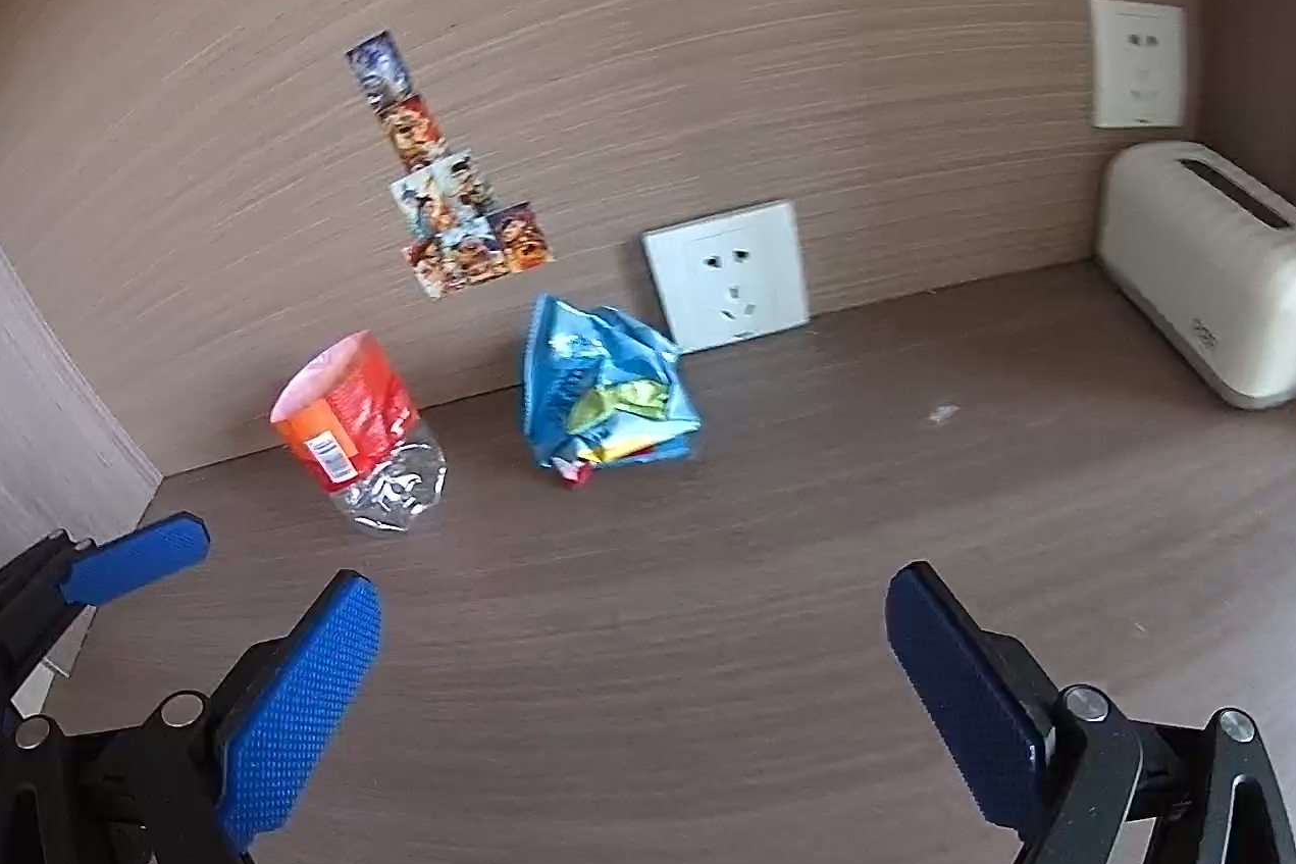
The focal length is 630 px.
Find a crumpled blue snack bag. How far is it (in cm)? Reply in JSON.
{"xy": [604, 393], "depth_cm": 30.3}
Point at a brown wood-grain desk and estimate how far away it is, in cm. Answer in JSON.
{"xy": [736, 704], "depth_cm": 22.1}
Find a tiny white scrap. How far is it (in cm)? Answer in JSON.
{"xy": [943, 415], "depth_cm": 29.7}
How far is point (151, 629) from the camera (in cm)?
33.5
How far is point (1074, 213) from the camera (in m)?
0.327
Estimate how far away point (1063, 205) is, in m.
0.324
